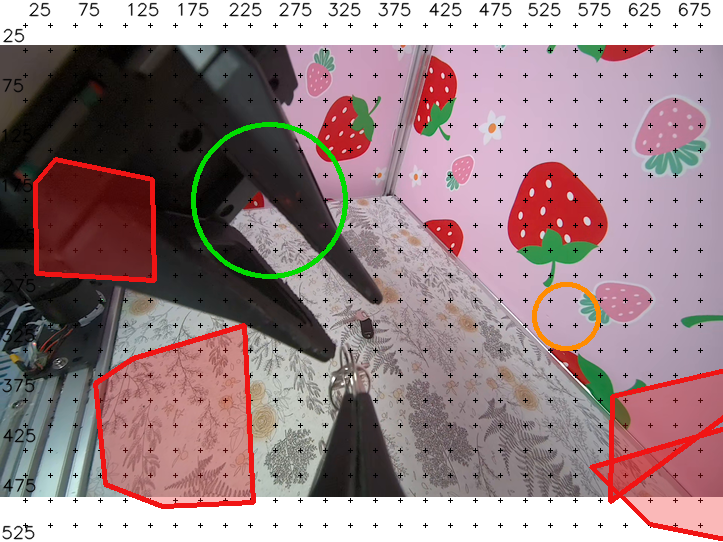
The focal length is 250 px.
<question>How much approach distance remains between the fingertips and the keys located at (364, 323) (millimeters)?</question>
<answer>320 millimetres</answer>
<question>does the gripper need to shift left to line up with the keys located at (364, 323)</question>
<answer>no</answer>
